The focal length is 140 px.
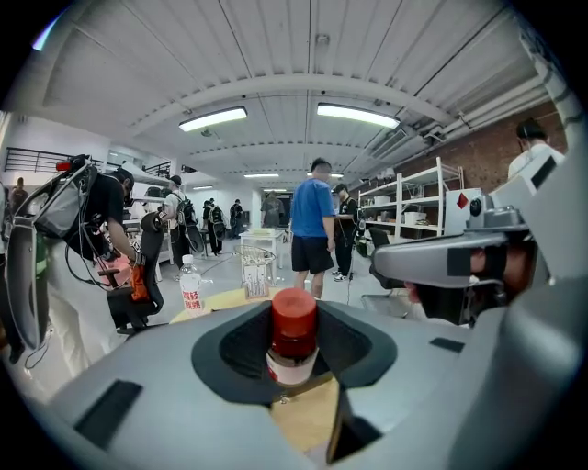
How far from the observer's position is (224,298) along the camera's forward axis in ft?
1.675

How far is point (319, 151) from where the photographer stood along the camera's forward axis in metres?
3.446

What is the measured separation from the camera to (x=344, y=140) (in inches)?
111.55

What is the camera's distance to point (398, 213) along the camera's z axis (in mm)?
2323

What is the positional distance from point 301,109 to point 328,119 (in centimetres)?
56.1

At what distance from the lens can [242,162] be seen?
4185 mm

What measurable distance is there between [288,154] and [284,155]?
0.158m

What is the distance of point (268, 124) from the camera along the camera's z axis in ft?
7.627

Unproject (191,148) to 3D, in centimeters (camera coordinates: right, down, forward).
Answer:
(-272.8, -229.9, 285.6)

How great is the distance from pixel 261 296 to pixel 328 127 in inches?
124.11

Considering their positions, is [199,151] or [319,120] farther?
[199,151]

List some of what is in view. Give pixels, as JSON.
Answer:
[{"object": "small bottle", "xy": [295, 338]}]

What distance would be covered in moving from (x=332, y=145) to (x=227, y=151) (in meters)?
2.844

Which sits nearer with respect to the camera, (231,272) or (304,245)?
(304,245)

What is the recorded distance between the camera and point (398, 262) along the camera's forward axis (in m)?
0.095

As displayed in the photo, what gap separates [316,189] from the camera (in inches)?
46.43

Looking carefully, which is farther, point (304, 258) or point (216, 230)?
point (216, 230)

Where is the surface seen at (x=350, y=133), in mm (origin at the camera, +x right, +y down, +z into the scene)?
(1234, -2182, 2493)
